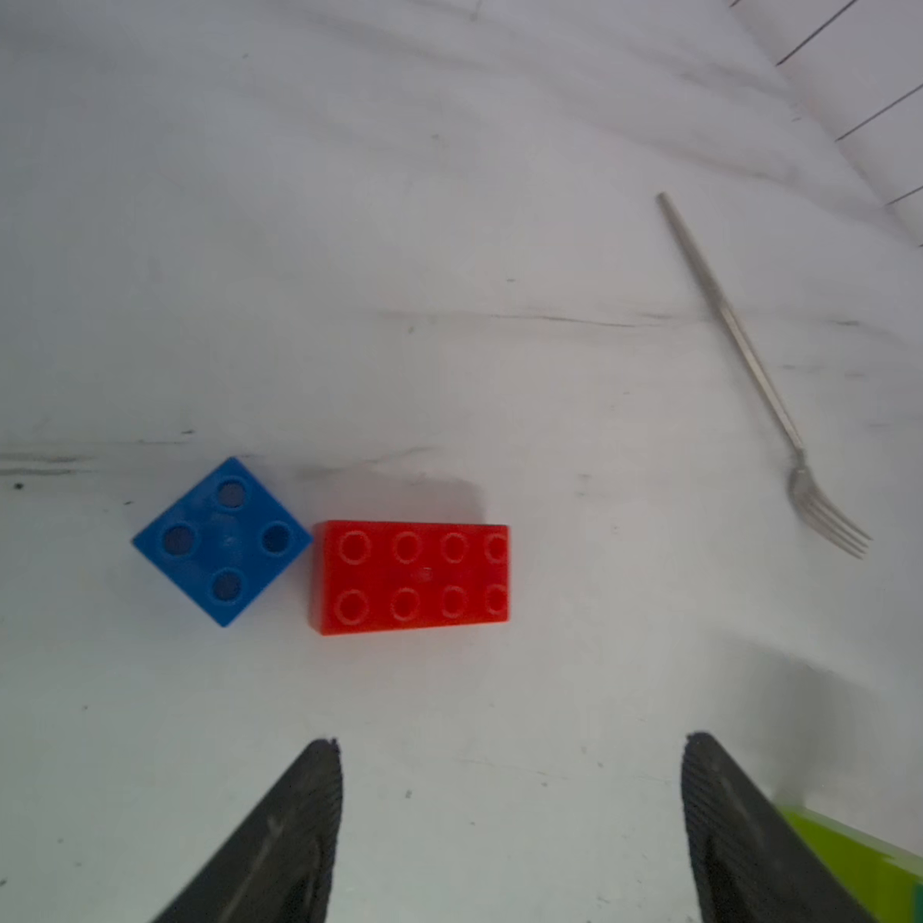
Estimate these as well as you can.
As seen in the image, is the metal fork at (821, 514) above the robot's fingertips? Yes.
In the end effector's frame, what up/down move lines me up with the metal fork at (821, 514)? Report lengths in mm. The gripper should go 86 millimeters down.
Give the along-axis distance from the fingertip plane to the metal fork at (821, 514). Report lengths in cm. 21.7 centimeters ahead.
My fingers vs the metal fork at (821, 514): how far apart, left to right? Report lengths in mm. Probably 202 millimeters right.
